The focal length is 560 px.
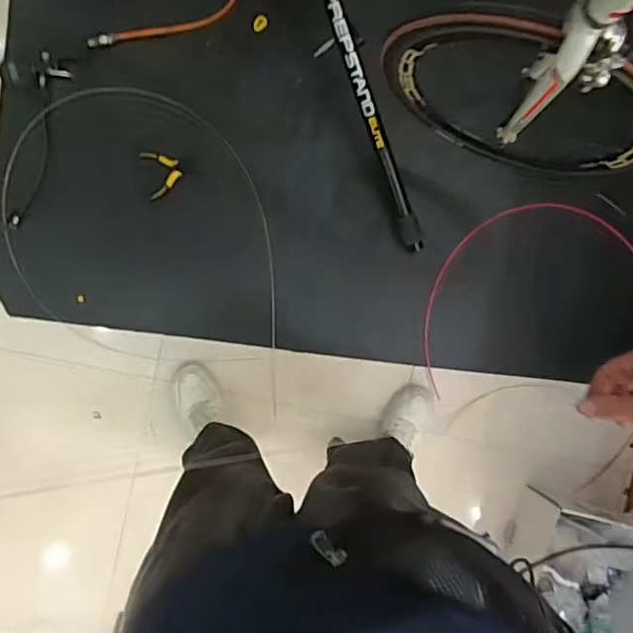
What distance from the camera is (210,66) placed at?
1357 millimetres

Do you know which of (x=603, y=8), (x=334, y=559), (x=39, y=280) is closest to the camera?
(x=334, y=559)

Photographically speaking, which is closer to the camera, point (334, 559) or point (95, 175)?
point (334, 559)

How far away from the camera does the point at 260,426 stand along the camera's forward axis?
133.7 cm

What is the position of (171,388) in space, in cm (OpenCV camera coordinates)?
(-33.5, 16.7, 129.5)

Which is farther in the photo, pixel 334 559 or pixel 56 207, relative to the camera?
pixel 56 207

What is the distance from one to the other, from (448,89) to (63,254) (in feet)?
2.999

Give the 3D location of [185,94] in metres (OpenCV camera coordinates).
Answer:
(-0.317, -0.534, 1.369)

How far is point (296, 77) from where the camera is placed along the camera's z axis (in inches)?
54.05

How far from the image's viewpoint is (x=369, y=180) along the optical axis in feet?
4.477

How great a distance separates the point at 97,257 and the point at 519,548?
4.079ft

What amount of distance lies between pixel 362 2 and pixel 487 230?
63.7 centimetres

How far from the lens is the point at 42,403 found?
4.355 ft

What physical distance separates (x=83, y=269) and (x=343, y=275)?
62.4 cm

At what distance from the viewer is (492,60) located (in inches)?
39.69

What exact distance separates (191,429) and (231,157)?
634mm

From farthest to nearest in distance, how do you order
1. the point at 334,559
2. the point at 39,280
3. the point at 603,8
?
the point at 39,280 → the point at 603,8 → the point at 334,559

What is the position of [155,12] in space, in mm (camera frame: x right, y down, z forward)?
(-371, -698, 1305)

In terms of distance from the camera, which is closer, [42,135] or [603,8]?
[603,8]

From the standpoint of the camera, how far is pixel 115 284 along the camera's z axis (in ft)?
4.316

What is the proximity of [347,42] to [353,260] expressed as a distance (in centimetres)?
49.2

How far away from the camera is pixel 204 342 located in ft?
4.310

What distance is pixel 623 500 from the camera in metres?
1.421
